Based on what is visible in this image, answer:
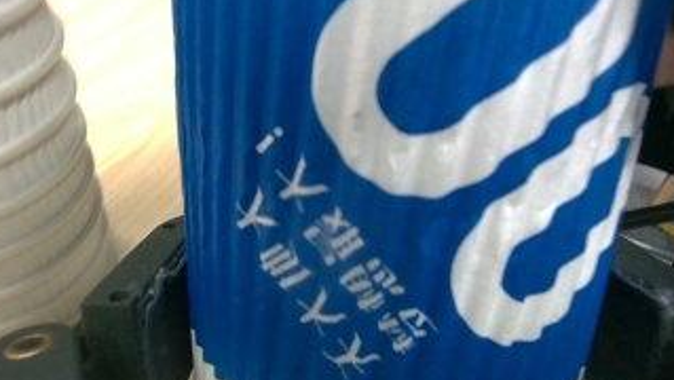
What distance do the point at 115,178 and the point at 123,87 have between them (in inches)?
3.17

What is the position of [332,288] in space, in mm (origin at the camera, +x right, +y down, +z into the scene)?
(0, 10, 47)

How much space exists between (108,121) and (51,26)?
13.8 centimetres

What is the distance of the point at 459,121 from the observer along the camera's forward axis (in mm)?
41

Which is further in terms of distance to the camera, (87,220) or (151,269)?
(87,220)

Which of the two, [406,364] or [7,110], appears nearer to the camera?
[406,364]

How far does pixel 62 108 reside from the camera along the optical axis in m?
0.12

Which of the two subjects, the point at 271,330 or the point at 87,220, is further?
the point at 87,220

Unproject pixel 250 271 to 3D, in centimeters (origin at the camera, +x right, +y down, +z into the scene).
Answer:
(-1.0, 0.9, 5.1)

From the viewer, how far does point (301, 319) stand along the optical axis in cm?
4.9

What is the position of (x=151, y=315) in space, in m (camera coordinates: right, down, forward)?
(-0.025, 0.017, 0.060)

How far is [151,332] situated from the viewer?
60mm

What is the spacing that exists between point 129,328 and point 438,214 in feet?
0.14

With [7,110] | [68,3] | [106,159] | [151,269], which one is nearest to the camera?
[151,269]

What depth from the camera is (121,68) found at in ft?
0.93

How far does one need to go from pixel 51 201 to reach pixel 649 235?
134.4 centimetres

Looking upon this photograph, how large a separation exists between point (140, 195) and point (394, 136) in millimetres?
193

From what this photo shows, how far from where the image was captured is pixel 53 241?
134mm

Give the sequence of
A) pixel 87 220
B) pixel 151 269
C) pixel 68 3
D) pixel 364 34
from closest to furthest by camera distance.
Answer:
pixel 364 34, pixel 151 269, pixel 87 220, pixel 68 3

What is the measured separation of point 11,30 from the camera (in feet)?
0.33

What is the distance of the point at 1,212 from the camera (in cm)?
11.3

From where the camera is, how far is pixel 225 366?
57 mm
